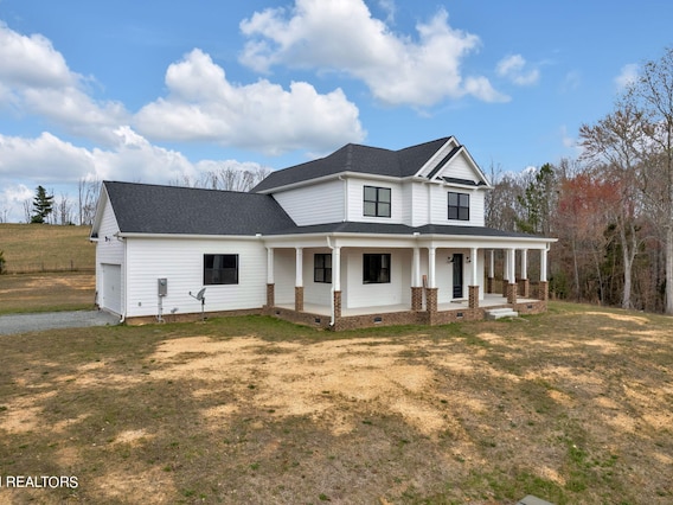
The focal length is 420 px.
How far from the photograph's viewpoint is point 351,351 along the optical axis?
1120 centimetres

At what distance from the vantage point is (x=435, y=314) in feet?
50.6

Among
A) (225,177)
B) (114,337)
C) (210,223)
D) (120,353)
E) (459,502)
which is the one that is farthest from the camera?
(225,177)

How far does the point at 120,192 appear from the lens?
17093 millimetres

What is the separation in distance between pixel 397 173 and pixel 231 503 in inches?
613

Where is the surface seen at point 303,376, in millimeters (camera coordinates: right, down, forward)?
(-683, 2622, 8865)

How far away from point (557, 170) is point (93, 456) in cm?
4428

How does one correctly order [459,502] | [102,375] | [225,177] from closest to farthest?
[459,502]
[102,375]
[225,177]

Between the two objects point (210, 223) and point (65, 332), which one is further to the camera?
point (210, 223)

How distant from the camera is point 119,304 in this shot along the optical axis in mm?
16839

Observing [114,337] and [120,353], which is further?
[114,337]

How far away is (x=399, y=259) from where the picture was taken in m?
18.1

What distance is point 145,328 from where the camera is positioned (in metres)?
14.4

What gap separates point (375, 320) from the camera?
14898mm

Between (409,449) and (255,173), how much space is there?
6520cm

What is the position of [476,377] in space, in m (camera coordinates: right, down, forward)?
(3.00, 2.67, 8.82)

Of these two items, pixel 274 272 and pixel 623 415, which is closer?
pixel 623 415

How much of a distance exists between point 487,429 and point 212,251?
13.1 m

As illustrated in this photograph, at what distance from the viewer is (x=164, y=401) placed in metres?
7.30

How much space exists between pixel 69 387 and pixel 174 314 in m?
7.94

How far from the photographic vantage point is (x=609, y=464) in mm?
5343

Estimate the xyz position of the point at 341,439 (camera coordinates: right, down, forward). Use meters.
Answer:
(0.08, 2.64, 5.89)

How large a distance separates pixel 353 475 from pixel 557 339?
10430mm
